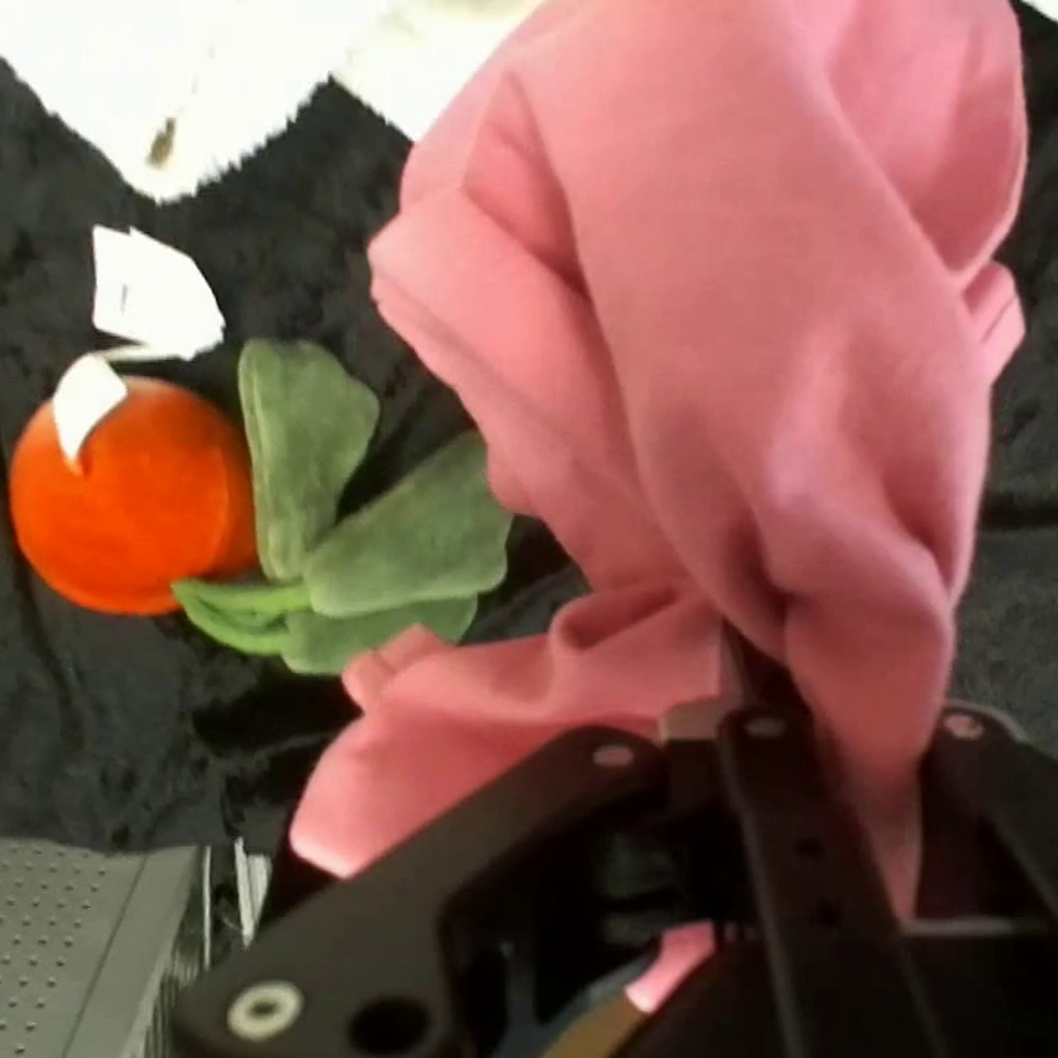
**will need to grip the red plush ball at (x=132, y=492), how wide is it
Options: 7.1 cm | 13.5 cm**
7.1 cm

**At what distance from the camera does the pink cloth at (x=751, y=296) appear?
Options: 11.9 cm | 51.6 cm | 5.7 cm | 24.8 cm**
11.9 cm

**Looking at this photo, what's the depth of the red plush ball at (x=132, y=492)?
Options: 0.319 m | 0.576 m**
0.319 m

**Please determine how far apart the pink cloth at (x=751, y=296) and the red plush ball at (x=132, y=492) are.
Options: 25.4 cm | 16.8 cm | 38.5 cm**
25.4 cm

